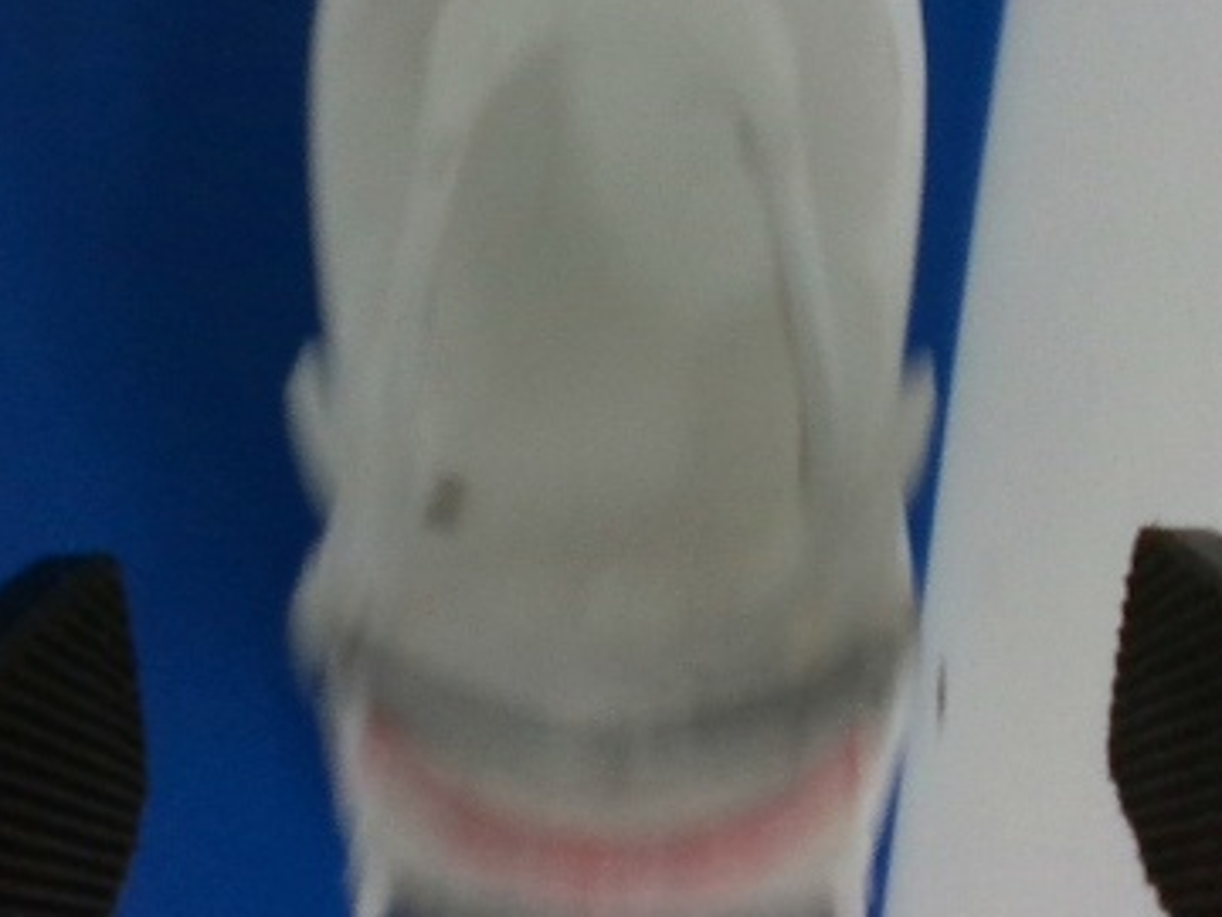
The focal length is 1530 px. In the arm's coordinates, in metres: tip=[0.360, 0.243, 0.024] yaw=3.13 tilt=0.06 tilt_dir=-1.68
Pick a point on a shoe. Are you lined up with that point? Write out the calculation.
Shoe: pixel (609, 395)
Going straight down, the gripper lands at: (627, 597)
Error right in the image ≈ -0.002 m
Error up in the image ≈ 0.019 m
Image right, in the arm's axes = (cos(yaw), sin(yaw)) = (cos(3.13), sin(3.13)) = (-1.000, 0.012)
Image up, in the arm's axes = (-sin(yaw), cos(yaw)) = (-0.012, -1.000)
Move = error right * image right + error up * image up = -0.002 * (-1.000, 0.012) + 0.019 * (-0.012, -1.000) = (0.002, -0.019) m
Goal = tip + move = (0.360, 0.243) + (0.002, -0.019) = (0.362, 0.224) m
Length of the move = sqrt(0.002^2 + (-0.019)^2) = 0.019 m
Lined up (within 0.02 m)? 0.019 < 0.02, so yes
